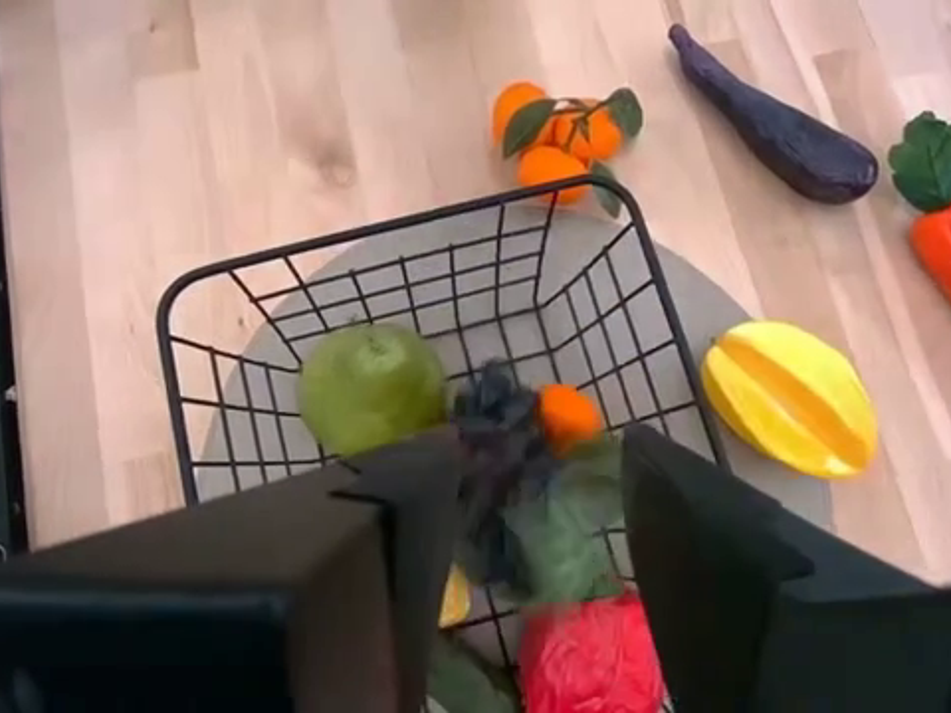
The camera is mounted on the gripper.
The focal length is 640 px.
After a horizontal flip of the picture, would the red pepper at pixel [595, 654] sit further to the left or right than the green apple?
left
Viewing this image upside down (turned, not mirrored), which side of the green apple is the tangerine at pixel [569, 414] on, left or right?
left
